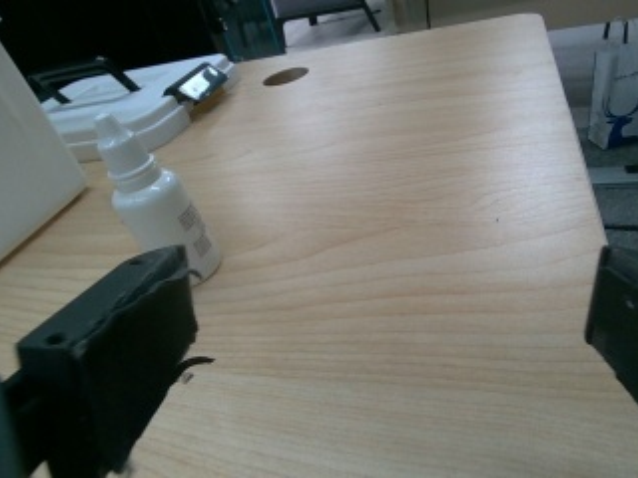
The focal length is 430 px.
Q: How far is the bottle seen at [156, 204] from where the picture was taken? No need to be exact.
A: Approx. 20 centimetres.
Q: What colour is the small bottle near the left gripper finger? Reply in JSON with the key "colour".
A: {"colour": "white"}
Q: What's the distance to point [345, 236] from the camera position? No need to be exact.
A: Approx. 22 centimetres.
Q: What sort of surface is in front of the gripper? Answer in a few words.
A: A light wood-grain table top
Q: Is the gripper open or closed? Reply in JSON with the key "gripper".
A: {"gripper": "open"}
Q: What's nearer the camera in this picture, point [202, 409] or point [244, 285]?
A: Point [202, 409].
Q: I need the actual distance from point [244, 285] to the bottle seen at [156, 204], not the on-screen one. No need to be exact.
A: Approx. 5 centimetres.
